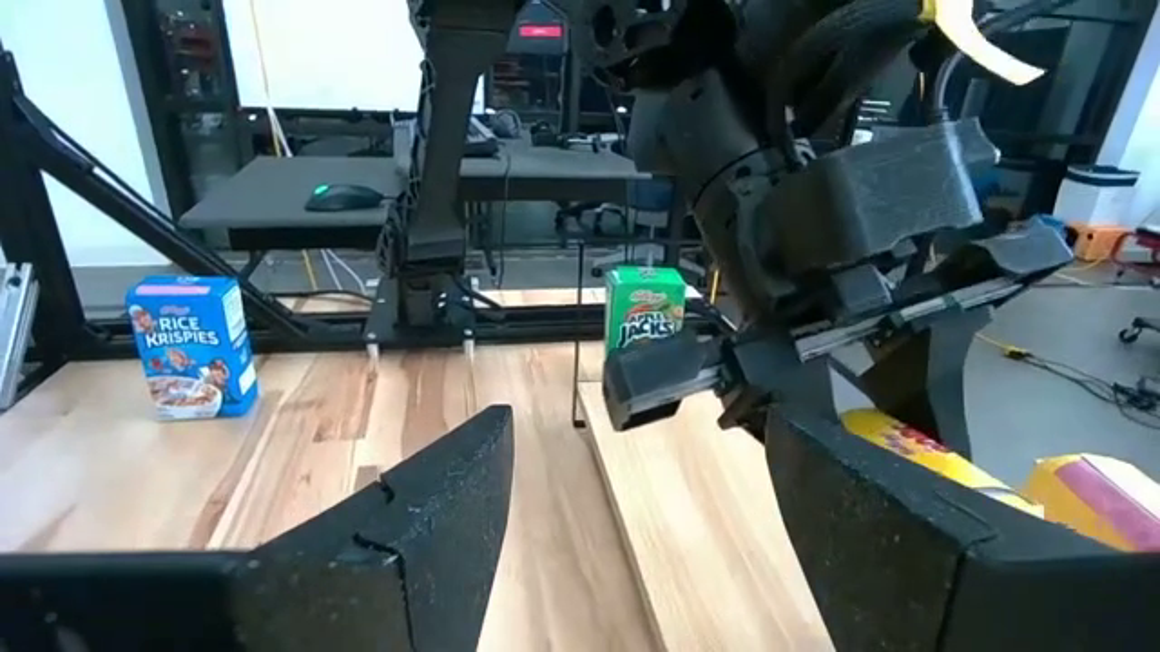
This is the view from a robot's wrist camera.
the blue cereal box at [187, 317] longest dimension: 13.0 centimeters
